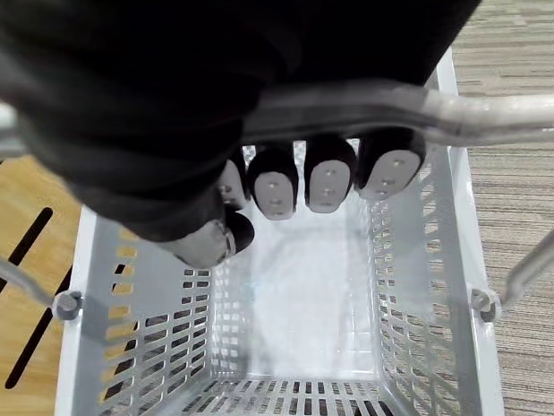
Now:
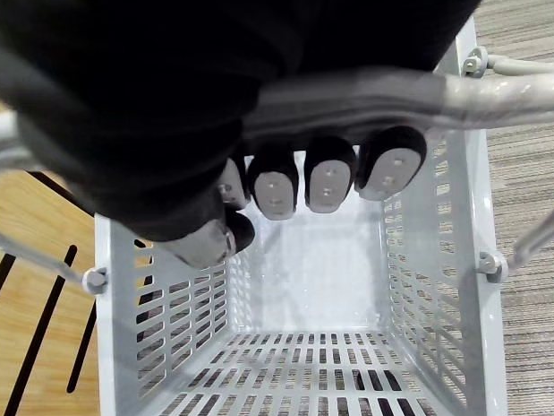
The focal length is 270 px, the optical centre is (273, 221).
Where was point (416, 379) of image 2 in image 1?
out of view
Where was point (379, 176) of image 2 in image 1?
on the gripper
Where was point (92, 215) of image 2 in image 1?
hidden
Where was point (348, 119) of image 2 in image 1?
on the gripper
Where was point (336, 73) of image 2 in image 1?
on the gripper
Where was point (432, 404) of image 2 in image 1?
out of view
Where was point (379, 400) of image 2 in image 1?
out of view
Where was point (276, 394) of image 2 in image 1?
out of view
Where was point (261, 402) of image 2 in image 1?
out of view
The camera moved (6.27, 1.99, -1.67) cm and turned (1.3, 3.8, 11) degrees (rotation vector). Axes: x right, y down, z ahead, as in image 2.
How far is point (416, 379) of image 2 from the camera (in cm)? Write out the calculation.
Match in image 1: out of view, so can't triangulate
Depth by eye ≈ 23.3 cm
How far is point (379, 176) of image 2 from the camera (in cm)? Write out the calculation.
Match in image 1: it moves with the camera, so can't triangulate
Depth by eye ≈ 9.0 cm
